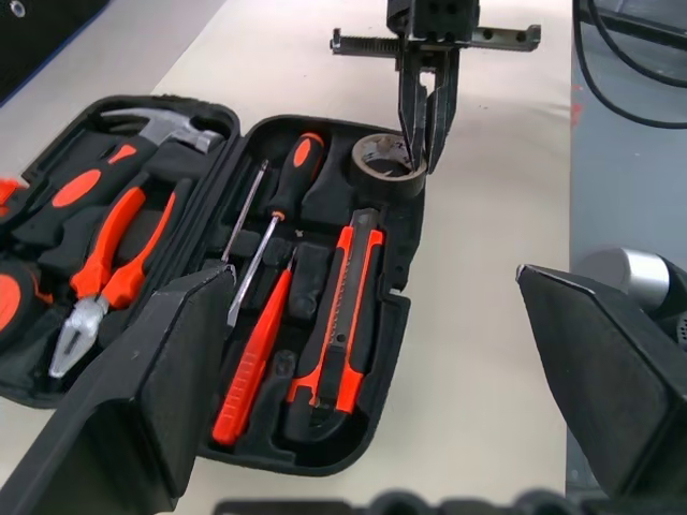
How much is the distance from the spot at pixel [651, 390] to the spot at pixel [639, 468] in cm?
Around 1.4 cm.
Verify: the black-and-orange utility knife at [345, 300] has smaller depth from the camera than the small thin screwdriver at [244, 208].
Yes.
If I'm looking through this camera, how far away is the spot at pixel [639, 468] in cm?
Around 6.4 cm.
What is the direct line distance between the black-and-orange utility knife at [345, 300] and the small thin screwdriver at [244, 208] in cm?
Around 10.1 cm.
